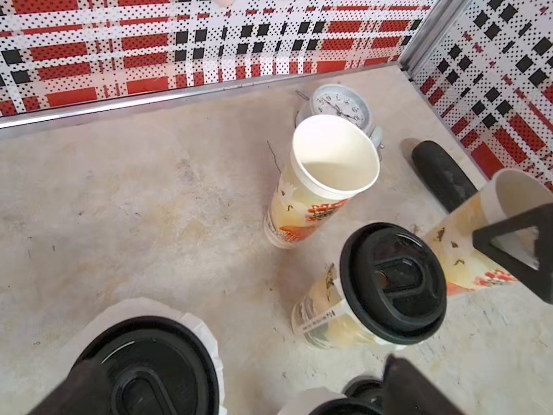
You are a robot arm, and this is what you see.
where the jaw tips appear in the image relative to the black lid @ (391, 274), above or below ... below
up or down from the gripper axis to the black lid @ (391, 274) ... down
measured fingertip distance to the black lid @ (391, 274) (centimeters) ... 20
